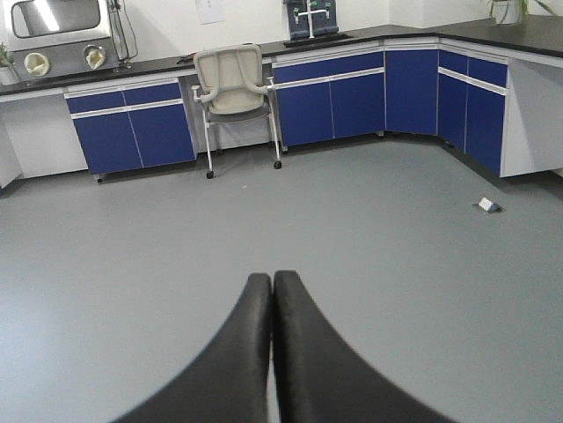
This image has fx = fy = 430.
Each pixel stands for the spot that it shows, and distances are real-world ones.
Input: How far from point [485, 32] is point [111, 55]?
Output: 2.34 m
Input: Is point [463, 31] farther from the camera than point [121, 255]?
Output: yes
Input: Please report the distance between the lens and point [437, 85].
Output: 2.80 m
